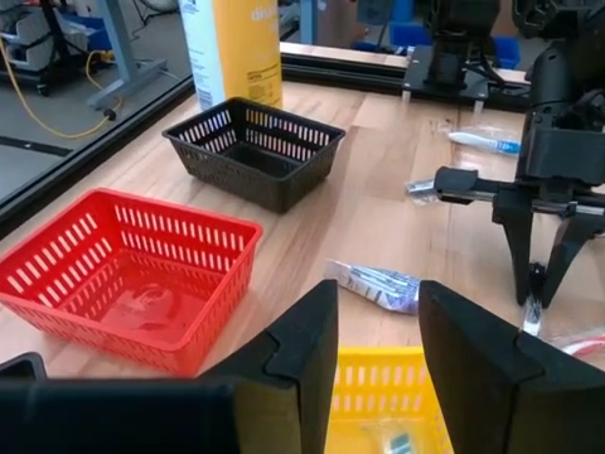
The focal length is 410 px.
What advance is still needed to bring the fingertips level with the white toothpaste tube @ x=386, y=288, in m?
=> 0.18 m
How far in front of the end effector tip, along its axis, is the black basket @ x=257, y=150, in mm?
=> 389 mm
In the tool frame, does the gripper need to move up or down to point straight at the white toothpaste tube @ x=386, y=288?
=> Down
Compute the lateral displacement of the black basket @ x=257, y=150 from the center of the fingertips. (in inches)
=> Left by 4 in
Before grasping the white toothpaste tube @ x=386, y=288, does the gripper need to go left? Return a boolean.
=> False
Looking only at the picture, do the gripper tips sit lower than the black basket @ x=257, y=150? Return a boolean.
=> True
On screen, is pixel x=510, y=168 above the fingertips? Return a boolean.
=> True
